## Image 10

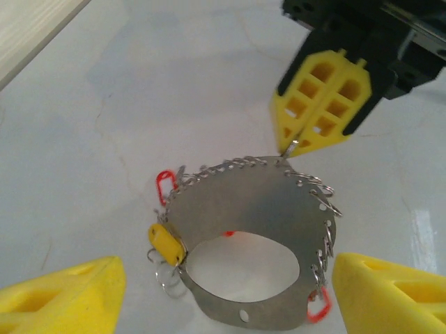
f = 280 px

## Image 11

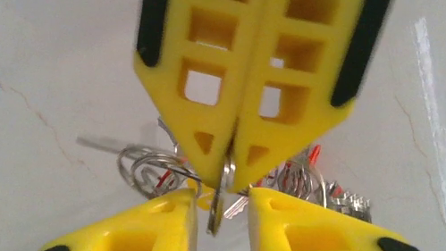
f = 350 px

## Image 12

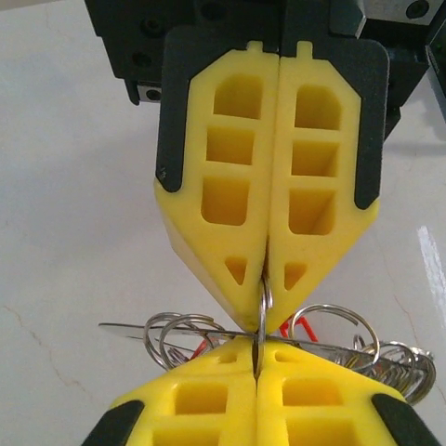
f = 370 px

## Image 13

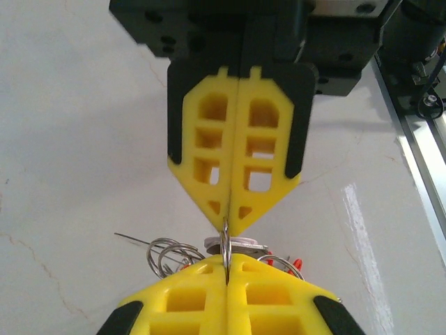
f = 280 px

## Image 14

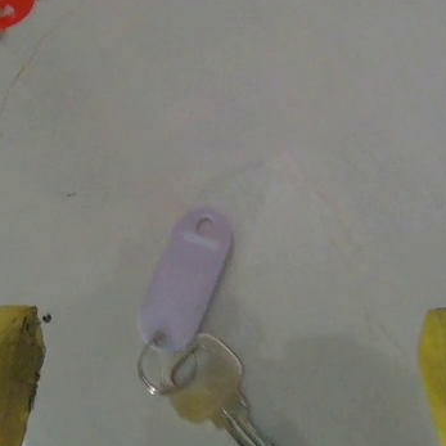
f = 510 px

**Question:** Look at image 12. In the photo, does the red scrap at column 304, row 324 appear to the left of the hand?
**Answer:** nope

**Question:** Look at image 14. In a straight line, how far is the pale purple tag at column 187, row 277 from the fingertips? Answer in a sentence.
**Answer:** Measured at the fingertips, my distance to the pale purple tag at column 187, row 277 is 0.079 meters.

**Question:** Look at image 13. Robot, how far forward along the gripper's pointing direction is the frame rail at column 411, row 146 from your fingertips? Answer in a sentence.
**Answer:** For the fingertips to be even with the frame rail at column 411, row 146, the arm must advance 0.222 meters.

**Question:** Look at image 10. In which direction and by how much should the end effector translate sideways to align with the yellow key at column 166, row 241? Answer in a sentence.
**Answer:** The left/right displacement of the yellow key at column 166, row 241 relative to the tool tip is 0.054 meters to the left.

